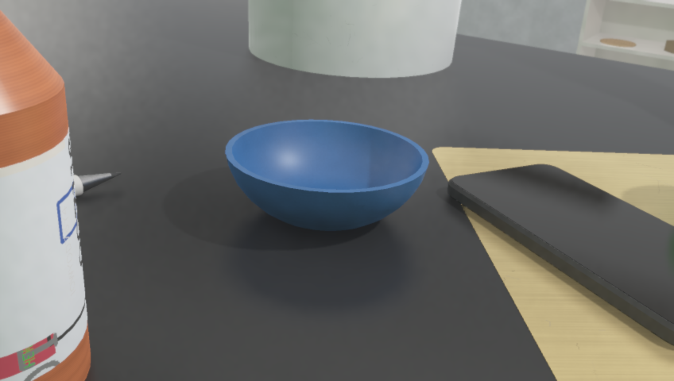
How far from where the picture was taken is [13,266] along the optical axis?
0.180 m

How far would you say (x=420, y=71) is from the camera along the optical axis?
1.978 feet

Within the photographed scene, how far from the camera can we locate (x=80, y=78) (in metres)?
0.531

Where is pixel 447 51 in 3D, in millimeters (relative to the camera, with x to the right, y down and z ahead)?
(99, -124, 628)

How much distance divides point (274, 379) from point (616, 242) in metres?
0.172

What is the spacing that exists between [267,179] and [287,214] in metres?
0.018

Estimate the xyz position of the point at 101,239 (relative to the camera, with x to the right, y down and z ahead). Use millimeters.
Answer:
(-102, 21, 302)

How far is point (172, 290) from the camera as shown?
0.883ft

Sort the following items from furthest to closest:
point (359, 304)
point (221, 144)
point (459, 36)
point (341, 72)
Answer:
point (459, 36), point (341, 72), point (221, 144), point (359, 304)

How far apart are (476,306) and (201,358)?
107 mm

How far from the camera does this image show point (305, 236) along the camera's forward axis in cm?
31.7

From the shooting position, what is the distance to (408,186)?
0.996ft

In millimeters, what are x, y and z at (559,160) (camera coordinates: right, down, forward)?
(136, -18, 428)

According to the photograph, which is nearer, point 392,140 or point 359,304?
point 359,304

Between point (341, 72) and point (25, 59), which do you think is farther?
point (341, 72)

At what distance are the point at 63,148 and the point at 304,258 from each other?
0.130 meters

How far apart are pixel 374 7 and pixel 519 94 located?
136 mm

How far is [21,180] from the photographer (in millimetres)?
174

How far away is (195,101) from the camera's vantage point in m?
0.495

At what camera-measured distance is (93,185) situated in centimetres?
34.3

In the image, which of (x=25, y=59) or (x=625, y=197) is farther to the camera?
(x=625, y=197)

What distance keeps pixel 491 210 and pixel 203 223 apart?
136mm

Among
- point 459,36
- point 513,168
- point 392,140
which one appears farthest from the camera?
point 459,36
